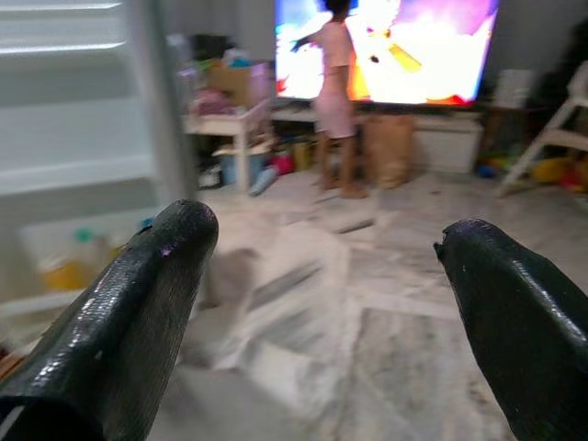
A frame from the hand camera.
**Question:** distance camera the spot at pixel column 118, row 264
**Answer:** 6.7 centimetres

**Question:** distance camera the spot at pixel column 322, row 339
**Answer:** 111.8 centimetres

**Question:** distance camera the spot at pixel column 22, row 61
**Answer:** 54.3 centimetres

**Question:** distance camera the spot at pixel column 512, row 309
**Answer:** 7.2 centimetres

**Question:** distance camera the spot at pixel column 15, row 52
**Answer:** 53.3 centimetres

